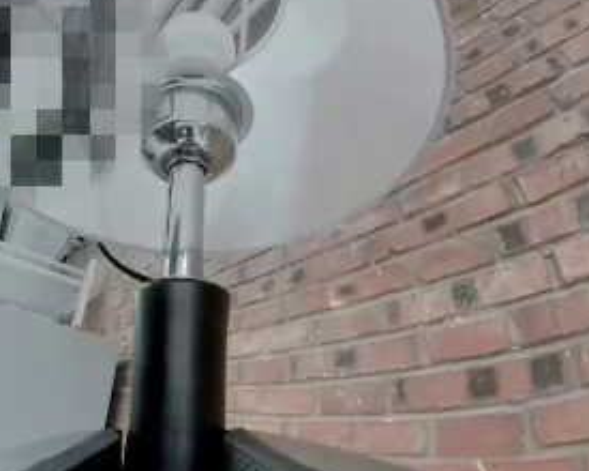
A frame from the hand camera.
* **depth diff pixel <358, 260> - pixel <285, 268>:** -10.1 centimetres.
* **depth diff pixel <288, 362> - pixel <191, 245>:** 47.6 centimetres.
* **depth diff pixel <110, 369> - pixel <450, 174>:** 31.1 centimetres.
